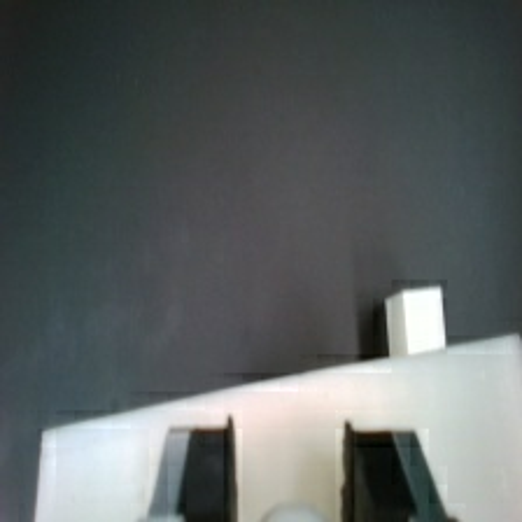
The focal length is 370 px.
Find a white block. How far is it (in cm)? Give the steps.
Position in the image: (413, 318)
Endpoints: (387, 324), (445, 318)
Apparent size = sqrt((445 - 387)**2 + (324 - 318)**2) = 58 px
True size ~ 3.2 cm
Distance from the camera = focal length * true size / apparent size = 370 * 3.2 / 58 = 20.4 cm
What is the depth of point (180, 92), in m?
0.239
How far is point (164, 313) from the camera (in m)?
0.227
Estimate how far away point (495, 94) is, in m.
0.237
